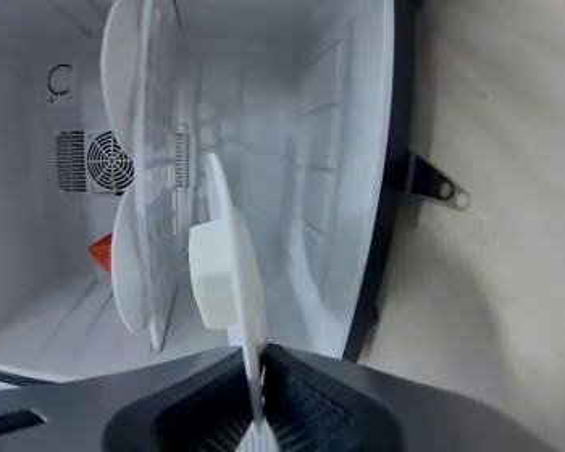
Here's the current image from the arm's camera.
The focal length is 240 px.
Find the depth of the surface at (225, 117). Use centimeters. 32.4 cm
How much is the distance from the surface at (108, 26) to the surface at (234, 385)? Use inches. 8.3 in
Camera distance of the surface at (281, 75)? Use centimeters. 32.3 cm
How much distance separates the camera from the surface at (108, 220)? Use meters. 0.315 m
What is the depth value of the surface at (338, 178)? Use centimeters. 21.8 cm
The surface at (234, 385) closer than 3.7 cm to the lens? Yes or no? No
